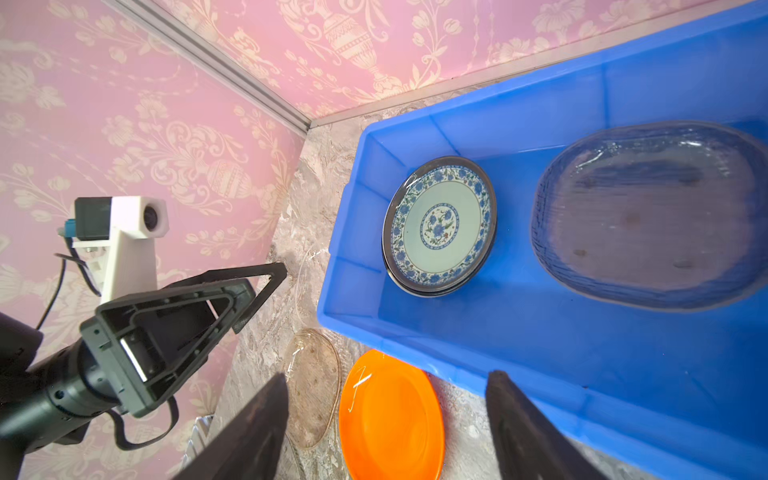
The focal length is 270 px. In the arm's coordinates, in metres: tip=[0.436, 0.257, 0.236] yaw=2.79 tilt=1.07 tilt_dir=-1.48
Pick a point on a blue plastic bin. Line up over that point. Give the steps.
Blue plastic bin: pixel (649, 384)
Spot straight below the gripper: (528, 377)
Offset right in the picture ~ 0.080 m
Offset up in the picture ~ -0.005 m
Picture right, in the arm's axes = (cos(yaw), sin(yaw)) = (cos(2.79), sin(2.79)) = (-0.939, 0.344)
Picture up, in the arm's axes = (-sin(yaw), cos(yaw)) = (-0.344, -0.939)
Move = offset right * picture right + offset up * picture up = 0.080 * (-0.939, 0.344) + (-0.005) * (-0.344, -0.939) = (-0.073, 0.032) m
New position = tip + move = (0.436, 0.257) + (-0.073, 0.032) = (0.363, 0.289) m
Distance to move = sqrt((-0.073)**2 + 0.032**2) = 0.080 m
Lined up before moving (within 0.02 m)? 0.080 >= 0.02, so no
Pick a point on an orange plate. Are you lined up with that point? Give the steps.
Orange plate: pixel (390, 415)
Spot straight below the gripper: (528, 377)
Offset right in the picture ~ -0.165 m
Offset up in the picture ~ -0.038 m
Picture right, in the arm's axes = (cos(yaw), sin(yaw)) = (cos(2.79), sin(2.79)) = (-0.939, 0.344)
Picture up, in the arm's axes = (-sin(yaw), cos(yaw)) = (-0.344, -0.939)
Move = offset right * picture right + offset up * picture up = -0.165 * (-0.939, 0.344) + (-0.038) * (-0.344, -0.939) = (0.168, -0.021) m
New position = tip + move = (0.436, 0.257) + (0.168, -0.021) = (0.604, 0.236) m
Distance to move = sqrt(0.168**2 + (-0.021)**2) = 0.169 m
Lined up (within 0.02 m)? 0.169 >= 0.02, so no
